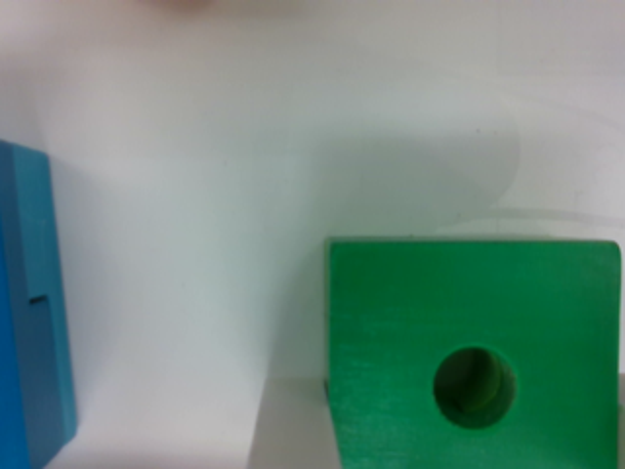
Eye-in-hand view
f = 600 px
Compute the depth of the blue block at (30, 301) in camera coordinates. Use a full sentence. From where the picture was taken, the blue block at (30, 301) is about 13.0 cm away.
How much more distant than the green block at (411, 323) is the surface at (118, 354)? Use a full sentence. Seen from the camera, the surface at (118, 354) lies further off than the green block at (411, 323) by about 2.8 cm.
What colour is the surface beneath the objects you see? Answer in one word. White
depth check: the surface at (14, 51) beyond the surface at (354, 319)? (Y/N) Y
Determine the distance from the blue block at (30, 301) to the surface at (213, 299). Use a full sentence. As the crow flies, the blue block at (30, 301) to the surface at (213, 299) is 4.2 cm.
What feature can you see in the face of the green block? A round hole
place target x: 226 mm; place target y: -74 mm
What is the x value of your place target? 226 mm
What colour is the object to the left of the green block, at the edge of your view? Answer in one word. Blue
